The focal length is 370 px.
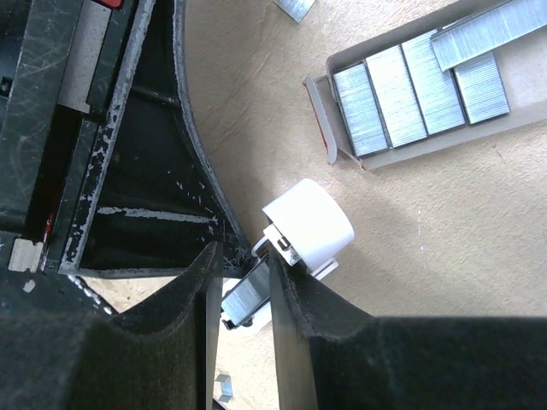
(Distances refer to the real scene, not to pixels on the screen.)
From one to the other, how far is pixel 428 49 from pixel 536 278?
0.09 metres

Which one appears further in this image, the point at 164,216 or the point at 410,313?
the point at 410,313

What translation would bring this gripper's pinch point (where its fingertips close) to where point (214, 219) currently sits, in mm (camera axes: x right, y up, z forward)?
(-12, 12, -3)

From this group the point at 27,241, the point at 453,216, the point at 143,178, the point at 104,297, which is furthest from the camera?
the point at 104,297

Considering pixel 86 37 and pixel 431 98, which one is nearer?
pixel 86 37

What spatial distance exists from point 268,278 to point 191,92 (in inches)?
3.69

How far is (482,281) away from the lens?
0.15 metres

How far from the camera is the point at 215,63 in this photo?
167 millimetres

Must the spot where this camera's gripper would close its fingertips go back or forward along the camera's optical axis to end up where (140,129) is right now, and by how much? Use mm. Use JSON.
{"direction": "back", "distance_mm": 29}

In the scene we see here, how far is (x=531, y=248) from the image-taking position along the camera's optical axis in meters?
0.14

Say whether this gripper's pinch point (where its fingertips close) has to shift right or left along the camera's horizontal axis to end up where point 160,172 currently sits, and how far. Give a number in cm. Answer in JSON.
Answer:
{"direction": "left", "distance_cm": 2.8}

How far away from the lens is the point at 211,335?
0.351 feet

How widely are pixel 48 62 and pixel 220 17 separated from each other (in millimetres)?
94

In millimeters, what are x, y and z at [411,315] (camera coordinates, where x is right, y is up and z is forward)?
(60, -49, 166)

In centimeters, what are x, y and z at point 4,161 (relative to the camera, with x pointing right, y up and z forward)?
(-6.7, 1.1, 8.8)

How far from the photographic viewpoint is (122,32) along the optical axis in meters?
0.10

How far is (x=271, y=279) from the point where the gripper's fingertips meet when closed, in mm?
19

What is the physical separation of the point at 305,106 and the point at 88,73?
8.8 centimetres

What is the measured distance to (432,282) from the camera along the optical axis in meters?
0.15

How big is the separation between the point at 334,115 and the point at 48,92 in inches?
3.84

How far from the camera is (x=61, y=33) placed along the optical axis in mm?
87

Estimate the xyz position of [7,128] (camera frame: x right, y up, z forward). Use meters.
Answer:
(-0.065, 0.019, 0.086)

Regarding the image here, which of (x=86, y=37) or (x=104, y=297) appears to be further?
(x=104, y=297)

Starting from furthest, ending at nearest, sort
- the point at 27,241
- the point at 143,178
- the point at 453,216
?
1. the point at 453,216
2. the point at 143,178
3. the point at 27,241

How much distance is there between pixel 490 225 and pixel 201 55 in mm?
140

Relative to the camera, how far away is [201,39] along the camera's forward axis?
0.17m

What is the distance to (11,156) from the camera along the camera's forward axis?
8.9 cm
